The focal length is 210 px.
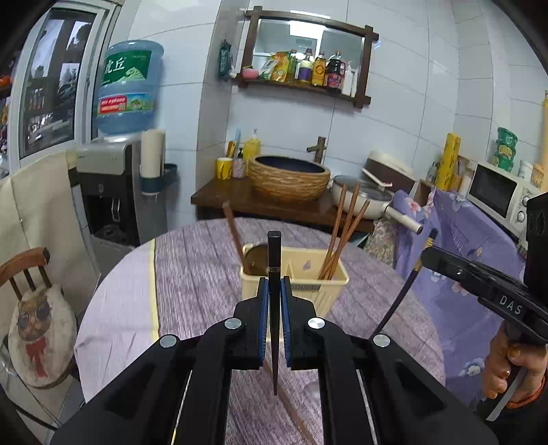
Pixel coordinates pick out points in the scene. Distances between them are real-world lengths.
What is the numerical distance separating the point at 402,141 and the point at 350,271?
1032mm

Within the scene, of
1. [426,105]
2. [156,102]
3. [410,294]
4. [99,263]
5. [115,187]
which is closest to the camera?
[410,294]

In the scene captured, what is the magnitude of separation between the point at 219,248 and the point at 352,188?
1.881ft

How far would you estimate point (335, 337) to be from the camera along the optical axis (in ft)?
0.228

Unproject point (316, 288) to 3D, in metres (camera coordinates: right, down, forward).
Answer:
(0.054, 0.075, 0.261)

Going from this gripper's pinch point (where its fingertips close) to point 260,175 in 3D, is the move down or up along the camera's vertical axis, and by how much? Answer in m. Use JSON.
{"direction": "up", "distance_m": 0.256}

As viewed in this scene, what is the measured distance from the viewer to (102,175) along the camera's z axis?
563 millimetres

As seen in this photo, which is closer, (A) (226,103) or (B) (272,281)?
(B) (272,281)

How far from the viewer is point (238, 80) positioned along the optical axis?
0.931 meters

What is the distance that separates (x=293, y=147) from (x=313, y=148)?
0.161 metres

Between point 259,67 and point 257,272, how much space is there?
1.184 metres

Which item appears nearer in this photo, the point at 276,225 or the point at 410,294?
the point at 410,294

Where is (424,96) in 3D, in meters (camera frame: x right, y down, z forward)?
(0.956, -0.853, 0.871)

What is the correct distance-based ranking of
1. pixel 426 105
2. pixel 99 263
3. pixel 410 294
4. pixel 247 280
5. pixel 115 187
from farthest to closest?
pixel 426 105
pixel 99 263
pixel 115 187
pixel 410 294
pixel 247 280

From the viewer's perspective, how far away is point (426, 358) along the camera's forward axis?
0.947 feet

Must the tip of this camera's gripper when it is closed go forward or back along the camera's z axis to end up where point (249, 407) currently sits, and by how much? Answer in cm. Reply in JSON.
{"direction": "forward", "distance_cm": 8.5}

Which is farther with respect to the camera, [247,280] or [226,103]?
[226,103]

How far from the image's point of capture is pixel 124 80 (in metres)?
0.447

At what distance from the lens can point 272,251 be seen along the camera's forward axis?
0.368 ft

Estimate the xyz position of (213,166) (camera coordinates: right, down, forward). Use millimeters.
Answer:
(-321, -330, 1028)

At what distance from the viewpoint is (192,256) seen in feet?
1.603

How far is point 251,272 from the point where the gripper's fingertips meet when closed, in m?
0.132

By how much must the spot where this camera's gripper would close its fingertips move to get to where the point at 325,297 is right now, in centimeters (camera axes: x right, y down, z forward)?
(7.0, 5.8, 14.2)

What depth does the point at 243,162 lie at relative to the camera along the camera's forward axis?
106.1 centimetres

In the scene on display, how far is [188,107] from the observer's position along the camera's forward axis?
2.317ft

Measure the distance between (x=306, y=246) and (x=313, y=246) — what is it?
0.026 metres

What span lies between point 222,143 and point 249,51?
591 millimetres
